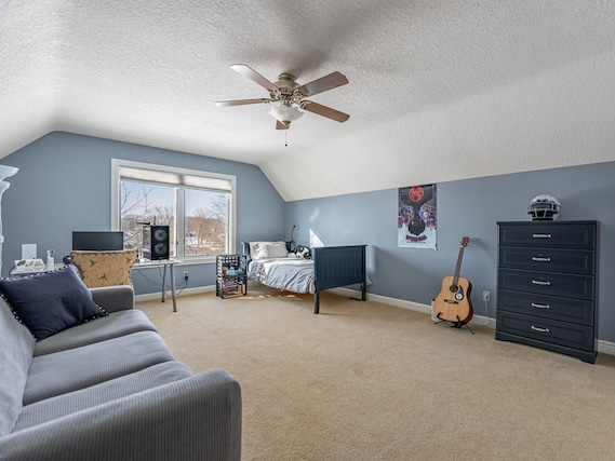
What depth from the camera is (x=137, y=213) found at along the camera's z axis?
15.5ft

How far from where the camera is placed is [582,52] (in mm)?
1990

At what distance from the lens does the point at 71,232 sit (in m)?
4.08

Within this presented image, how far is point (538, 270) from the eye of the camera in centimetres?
264

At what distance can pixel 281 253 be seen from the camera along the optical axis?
18.3 feet

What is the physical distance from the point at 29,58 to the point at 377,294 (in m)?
4.43

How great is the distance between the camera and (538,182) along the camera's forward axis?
3.06 metres

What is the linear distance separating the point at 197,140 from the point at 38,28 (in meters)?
2.51

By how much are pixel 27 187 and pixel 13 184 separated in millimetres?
124

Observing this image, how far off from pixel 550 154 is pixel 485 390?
2.39 m

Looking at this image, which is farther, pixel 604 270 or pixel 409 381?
pixel 604 270

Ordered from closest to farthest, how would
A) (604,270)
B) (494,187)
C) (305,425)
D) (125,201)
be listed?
(305,425)
(604,270)
(494,187)
(125,201)

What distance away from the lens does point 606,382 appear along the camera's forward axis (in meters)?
2.07

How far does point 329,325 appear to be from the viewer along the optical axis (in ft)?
11.3

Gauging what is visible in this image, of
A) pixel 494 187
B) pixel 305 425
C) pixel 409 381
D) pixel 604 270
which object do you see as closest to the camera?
pixel 305 425

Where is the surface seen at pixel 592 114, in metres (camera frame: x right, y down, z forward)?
(2.43, -0.98, 2.43)

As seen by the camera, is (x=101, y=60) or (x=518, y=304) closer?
(x=101, y=60)

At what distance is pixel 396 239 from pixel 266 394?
299 centimetres

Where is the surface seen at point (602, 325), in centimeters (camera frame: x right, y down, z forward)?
(276, 89, 266)

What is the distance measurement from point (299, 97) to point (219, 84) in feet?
2.52

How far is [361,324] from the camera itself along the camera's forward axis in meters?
3.46

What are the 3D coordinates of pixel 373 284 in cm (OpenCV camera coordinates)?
(105, 85, 464)

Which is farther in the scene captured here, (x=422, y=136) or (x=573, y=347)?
(x=422, y=136)
